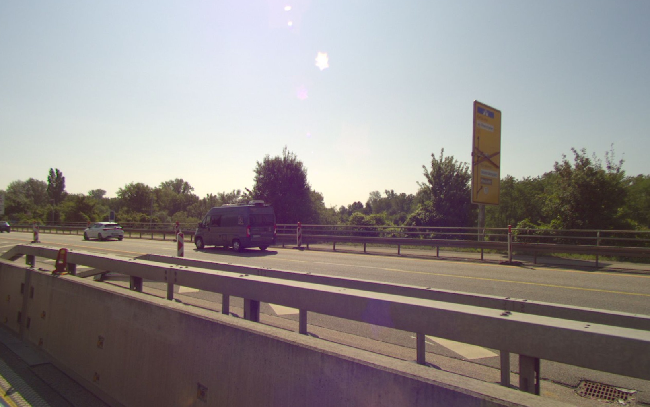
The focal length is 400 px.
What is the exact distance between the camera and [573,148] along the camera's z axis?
65.1 feet

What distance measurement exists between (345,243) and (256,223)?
4.76m

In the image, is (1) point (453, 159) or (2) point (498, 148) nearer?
(2) point (498, 148)

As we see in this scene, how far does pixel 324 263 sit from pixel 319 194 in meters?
14.1

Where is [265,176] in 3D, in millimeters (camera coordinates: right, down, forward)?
(-4568, -2018, 30772)

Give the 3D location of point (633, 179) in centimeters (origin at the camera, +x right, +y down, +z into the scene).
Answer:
(1399, -108, 1845)

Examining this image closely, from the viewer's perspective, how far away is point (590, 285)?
10844 mm

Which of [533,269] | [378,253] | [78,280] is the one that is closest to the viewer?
[78,280]

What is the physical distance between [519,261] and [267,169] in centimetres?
1958

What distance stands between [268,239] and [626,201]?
1664cm

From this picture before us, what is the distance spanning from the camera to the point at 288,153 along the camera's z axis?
32.1 metres

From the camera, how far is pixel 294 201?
31.1 m

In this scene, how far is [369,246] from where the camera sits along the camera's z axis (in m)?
24.5

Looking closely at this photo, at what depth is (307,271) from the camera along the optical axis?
46.5ft

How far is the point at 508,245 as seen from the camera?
16.1 m

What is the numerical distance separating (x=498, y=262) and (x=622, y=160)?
860cm

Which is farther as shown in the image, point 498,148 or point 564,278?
point 498,148

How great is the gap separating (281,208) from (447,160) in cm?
1235

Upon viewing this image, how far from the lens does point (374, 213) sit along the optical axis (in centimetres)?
3116

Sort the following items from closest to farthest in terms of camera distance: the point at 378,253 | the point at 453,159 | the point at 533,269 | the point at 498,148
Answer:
the point at 533,269 < the point at 378,253 < the point at 498,148 < the point at 453,159

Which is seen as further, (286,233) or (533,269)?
(286,233)

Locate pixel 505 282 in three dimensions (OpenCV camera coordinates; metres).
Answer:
(5.05, 2.15, 11.28)

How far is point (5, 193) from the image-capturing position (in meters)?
75.2
